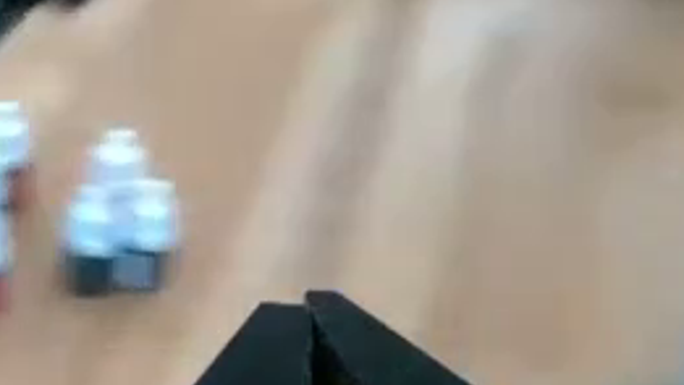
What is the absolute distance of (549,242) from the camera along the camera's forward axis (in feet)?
1.267

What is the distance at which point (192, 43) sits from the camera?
41.9 cm

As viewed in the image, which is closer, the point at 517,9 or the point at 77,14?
the point at 77,14

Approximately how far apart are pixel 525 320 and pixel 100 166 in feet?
0.582

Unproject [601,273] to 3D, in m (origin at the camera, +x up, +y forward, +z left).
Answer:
(-0.034, 0.381, -0.108)

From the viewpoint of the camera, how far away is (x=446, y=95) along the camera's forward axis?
0.440 metres

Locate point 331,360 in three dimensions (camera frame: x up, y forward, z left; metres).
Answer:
(-0.017, 0.087, 0.001)

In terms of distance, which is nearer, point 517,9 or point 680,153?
point 680,153

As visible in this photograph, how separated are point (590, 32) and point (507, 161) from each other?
0.469 feet

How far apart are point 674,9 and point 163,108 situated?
34.8cm

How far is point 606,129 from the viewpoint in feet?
1.493

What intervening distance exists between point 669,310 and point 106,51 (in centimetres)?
27.5

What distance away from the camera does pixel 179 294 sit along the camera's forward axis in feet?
1.028

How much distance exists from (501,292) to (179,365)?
138 mm

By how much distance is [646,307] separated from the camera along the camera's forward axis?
1.228 ft

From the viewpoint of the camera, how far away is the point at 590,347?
0.351 meters

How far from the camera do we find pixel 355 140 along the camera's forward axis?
1.311 feet

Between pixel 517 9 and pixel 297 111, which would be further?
pixel 517 9

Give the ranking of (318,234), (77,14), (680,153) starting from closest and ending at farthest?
1. (318,234)
2. (77,14)
3. (680,153)

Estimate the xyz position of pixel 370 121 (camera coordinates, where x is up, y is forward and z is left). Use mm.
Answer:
(34, 412, -12)

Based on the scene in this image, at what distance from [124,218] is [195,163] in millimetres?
79

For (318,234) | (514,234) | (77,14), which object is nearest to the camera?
(318,234)

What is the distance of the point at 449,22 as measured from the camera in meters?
0.489
